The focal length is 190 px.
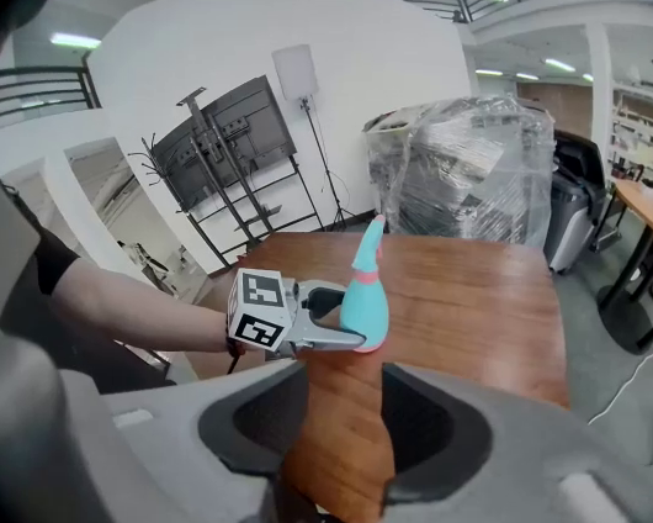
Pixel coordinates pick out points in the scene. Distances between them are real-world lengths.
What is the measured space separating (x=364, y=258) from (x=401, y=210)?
1.867 feet

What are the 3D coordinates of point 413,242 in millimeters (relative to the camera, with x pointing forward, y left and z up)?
(462, -230, 52)

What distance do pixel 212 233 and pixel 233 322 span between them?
6.364 feet

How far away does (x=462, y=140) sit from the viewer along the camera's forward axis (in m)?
0.36

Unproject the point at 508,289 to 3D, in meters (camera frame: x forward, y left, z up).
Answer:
(0.261, -0.347, -0.051)

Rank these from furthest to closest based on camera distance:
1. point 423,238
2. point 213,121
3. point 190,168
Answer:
point 190,168 → point 213,121 → point 423,238

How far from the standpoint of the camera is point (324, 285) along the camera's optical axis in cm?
32.2

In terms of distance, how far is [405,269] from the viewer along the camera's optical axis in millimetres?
403

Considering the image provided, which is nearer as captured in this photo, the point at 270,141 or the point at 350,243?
the point at 350,243

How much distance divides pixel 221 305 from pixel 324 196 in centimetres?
141.6

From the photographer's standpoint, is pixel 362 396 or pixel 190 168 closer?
pixel 362 396

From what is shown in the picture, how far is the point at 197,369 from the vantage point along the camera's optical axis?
38.3cm

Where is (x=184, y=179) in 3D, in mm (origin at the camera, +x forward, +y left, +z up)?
(1312, 1193, 682)

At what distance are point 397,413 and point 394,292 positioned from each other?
12.38 inches

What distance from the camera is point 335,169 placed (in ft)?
5.17

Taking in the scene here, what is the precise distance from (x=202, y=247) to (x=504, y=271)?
249.4cm

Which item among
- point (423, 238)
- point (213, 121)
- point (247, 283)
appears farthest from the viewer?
point (213, 121)

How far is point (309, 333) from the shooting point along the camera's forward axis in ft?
0.79

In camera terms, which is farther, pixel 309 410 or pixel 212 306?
pixel 212 306

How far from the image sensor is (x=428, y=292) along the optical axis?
334mm

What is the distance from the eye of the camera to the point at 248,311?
0.19 meters

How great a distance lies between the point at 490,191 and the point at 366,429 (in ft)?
2.14

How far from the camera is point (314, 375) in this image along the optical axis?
291mm
